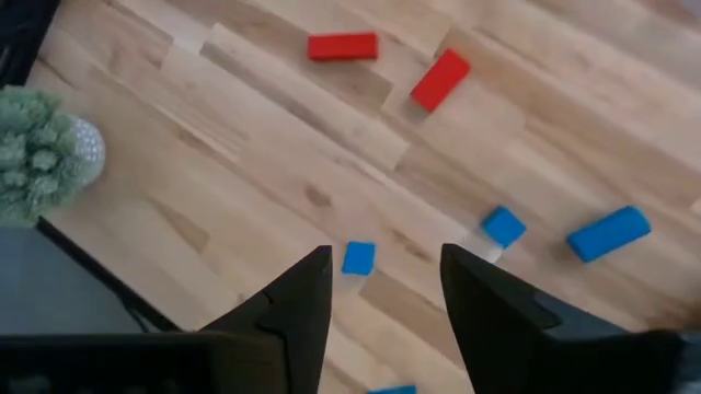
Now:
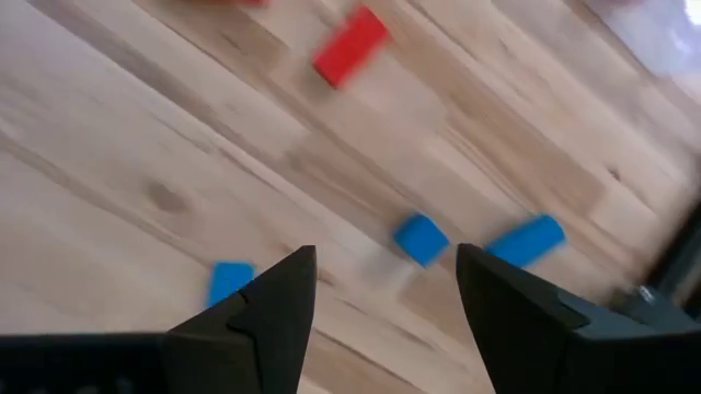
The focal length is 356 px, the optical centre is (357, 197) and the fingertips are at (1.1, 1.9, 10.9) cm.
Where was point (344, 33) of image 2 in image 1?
[432, 68]
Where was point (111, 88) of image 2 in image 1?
[283, 126]
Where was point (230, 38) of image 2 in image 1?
[353, 85]
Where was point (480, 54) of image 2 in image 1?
[556, 68]
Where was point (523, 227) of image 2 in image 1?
[605, 217]
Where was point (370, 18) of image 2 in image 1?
[453, 54]
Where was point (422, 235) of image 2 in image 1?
[503, 223]
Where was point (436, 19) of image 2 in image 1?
[512, 45]
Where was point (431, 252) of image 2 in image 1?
[511, 237]
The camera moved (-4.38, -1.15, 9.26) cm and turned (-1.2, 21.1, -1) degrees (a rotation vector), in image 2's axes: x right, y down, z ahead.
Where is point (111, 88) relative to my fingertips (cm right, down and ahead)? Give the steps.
Match in image 1: (283, 126)
Lens distortion: small, but the parallax is too slight for a reliable depth
Depth by eye ≈ 26.3 cm
Right of the camera ≈ -18.4 cm
Down from the camera ≈ -8.2 cm
Offset = (right, down, depth) - fingertips = (-18.4, -8.2, 26.3) - (1.1, 1.9, 10.9) = (-19.5, -10.1, 15.4) cm
Would closing now pinch that exact spot? no
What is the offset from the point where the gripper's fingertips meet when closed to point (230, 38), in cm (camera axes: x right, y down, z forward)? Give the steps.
Match in image 1: (353, 85)
Lens distortion: small
Corrected for the turn = (353, 85) rotated by (1.2, -21.1, 1) degrees = (217, 67)
Parallax in y = 67 - 38 = 29 px
Pixels from centre = 67 - 197 = -130 px
Depth = (focal length * move down - pixels from centre * move ahead) / parallax = (356 * (-1.15) - (-130) * 9.26) / 29 = (-409.4 - (-1203.8)) / 29 = 794.4 / 29 = 27.4 cm
Right of the camera = (x - centre x) * depth / focal length = (230 - 357) * 27.4 / 356 = -9.8 cm
Down from the camera = (y - centre y) * depth / focal length = (38 - 197) * 27.4 / 356 = -12.2 cm
Offset = (right, down, depth) - fingertips = (-9.8, -12.2, 27.4) - (1.1, 1.9, 10.9) = (-10.9, -14.1, 16.5) cm
Would closing now pinch that exact spot? no
